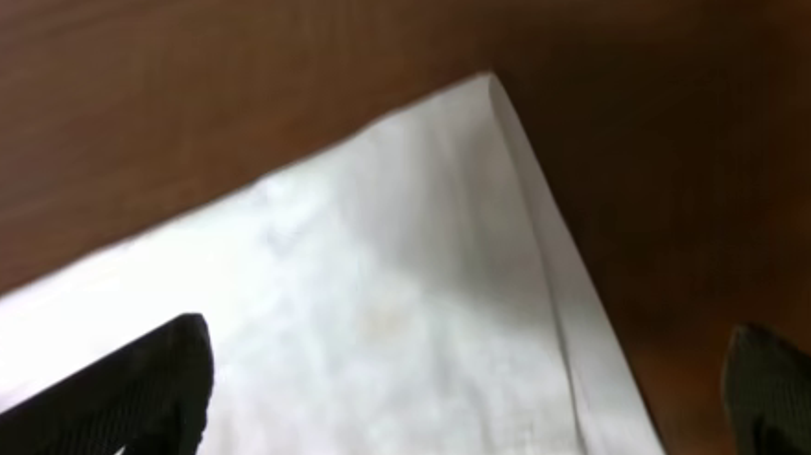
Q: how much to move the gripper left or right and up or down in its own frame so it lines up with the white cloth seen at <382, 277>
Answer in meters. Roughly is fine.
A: left 0.03 meters, then down 0.04 meters
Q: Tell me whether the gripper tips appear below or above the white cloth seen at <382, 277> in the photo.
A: below
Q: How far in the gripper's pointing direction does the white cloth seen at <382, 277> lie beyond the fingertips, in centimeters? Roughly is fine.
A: 8 centimeters
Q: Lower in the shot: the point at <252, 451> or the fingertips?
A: the point at <252, 451>
